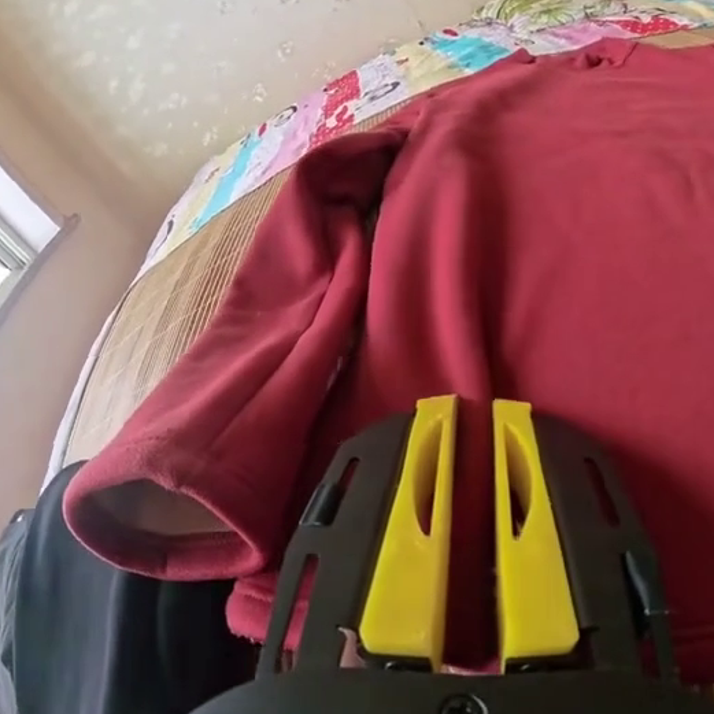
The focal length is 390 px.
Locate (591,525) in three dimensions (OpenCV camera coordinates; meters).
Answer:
(0.049, 0.036, 0.067)

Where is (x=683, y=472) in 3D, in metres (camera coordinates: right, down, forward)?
(0.104, 0.035, 0.090)

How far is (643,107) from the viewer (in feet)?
0.72

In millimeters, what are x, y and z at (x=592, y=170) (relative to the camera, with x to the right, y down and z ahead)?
(135, -123, 197)

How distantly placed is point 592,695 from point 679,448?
0.325ft

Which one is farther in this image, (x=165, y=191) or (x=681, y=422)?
(x=165, y=191)

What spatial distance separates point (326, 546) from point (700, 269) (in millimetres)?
182

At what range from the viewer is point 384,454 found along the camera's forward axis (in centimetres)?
10.1

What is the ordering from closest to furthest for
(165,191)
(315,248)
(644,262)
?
(644,262) → (315,248) → (165,191)

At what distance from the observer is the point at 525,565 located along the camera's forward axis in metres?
0.06

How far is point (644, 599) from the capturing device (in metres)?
0.05

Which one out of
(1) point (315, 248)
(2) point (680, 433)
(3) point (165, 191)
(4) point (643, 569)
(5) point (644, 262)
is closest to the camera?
(4) point (643, 569)

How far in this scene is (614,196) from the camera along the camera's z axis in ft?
0.57

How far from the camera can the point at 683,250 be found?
0.13 meters

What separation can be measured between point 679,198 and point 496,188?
0.11 m

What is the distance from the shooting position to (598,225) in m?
0.17

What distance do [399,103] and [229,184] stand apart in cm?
45.5

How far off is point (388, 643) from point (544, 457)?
0.200ft

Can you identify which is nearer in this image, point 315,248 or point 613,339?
point 613,339

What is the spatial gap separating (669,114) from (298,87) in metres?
1.22

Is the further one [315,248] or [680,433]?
[315,248]

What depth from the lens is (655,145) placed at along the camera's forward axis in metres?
0.18

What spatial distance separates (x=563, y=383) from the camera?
133 millimetres
